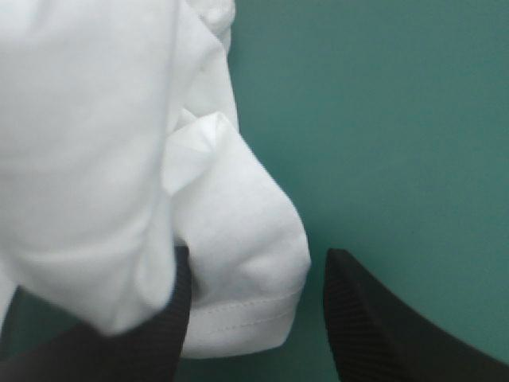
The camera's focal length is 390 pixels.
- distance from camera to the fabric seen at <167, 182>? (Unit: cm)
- That's 10.3 cm.
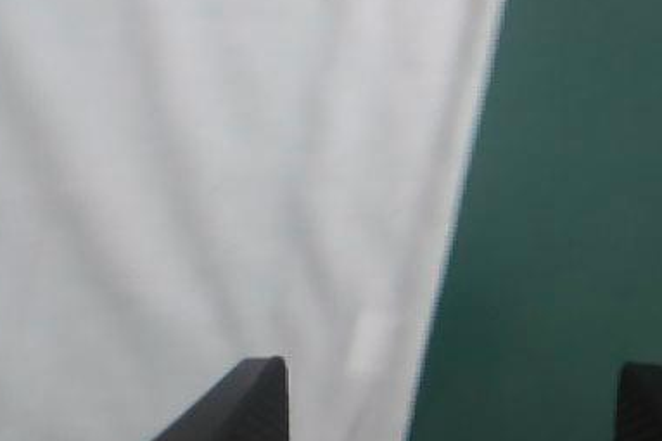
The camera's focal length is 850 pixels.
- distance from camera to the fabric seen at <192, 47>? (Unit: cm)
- That's 26.0 cm.
